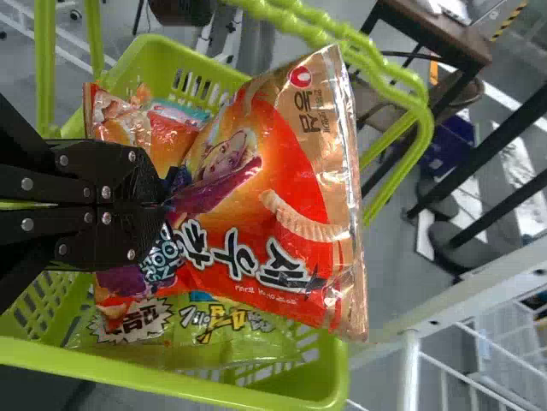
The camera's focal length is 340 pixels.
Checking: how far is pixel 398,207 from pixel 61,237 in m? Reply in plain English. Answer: My estimate is 2.06 m.
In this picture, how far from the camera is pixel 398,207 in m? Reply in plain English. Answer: Pixel 398,207 sits about 2.01 m away.
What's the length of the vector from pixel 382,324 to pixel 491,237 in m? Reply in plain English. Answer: Estimated: 1.19 m.
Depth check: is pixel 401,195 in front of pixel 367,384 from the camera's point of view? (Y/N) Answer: N
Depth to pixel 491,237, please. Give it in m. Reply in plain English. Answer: Its depth is about 2.13 m.
